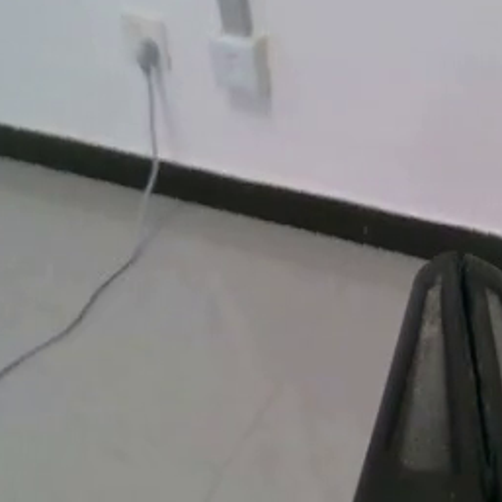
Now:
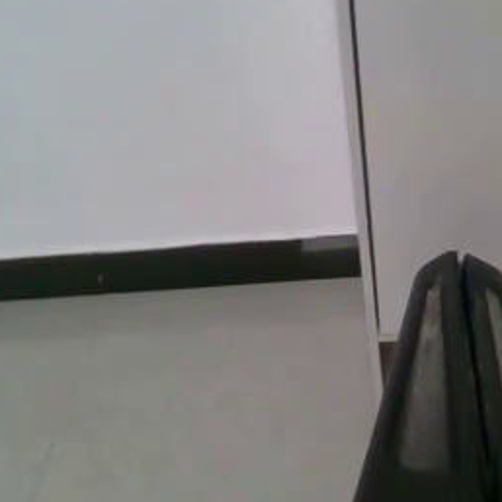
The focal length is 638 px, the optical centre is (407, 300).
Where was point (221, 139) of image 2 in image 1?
out of view
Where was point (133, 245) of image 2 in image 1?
[409, 211]
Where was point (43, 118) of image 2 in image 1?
[378, 81]
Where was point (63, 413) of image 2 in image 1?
[312, 341]
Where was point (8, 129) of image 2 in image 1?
[346, 83]
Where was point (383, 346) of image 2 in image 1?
out of view
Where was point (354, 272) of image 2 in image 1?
out of view
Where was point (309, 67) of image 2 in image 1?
out of view
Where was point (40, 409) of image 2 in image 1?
[294, 330]
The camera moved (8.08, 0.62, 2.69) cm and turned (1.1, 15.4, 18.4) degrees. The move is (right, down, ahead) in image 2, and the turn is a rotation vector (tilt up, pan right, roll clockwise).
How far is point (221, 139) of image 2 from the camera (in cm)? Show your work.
In image 1: out of view, so can't triangulate
Depth by eye ≈ 67.9 cm
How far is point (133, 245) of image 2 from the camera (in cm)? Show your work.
In image 1: (409, 211)
Lens distortion: small
Without the rotation = (409, 211) rotated by (-1.1, -15.4, -18.4) degrees = (209, 252)
Disparity in x = 209 - 133 = 76 px
Pixels from centre = 209 - 407 = -198 px
Depth = (focal length * move right - pixels from centre * move ahead) / disparity = (638 * 8.08 - (-198) * 2.69) / 76 = (5155.04 - (-532.62)) / 76 = 5687.66 / 76 = 74.8 cm
